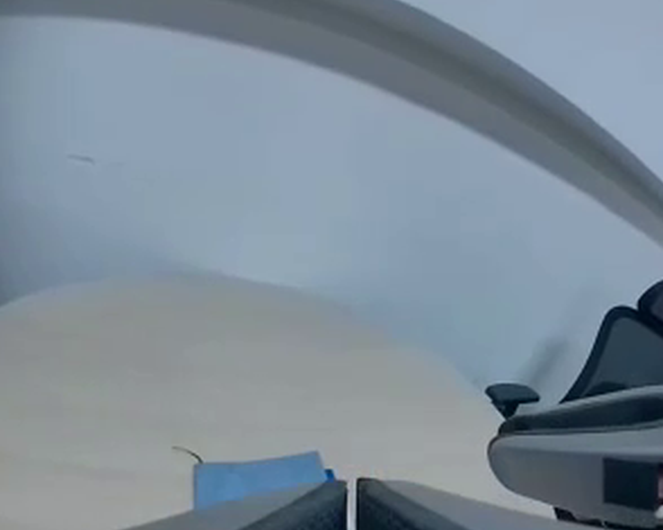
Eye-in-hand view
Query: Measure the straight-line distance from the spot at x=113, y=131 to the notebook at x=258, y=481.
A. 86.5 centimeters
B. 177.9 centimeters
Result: A
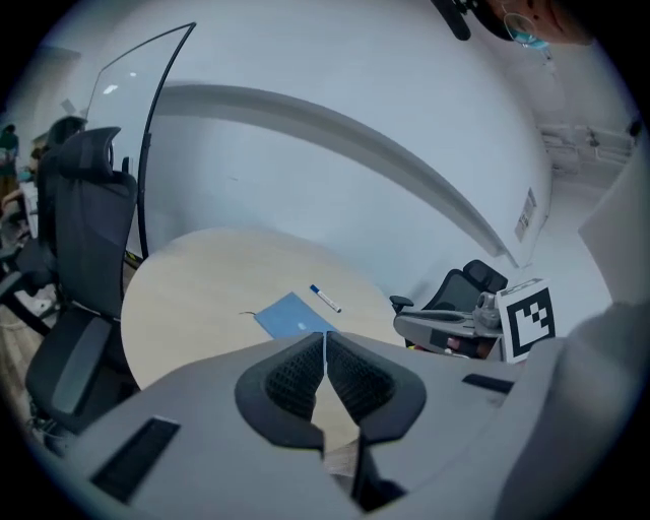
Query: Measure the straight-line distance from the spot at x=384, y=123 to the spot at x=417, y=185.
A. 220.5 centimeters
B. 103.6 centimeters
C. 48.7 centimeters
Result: C
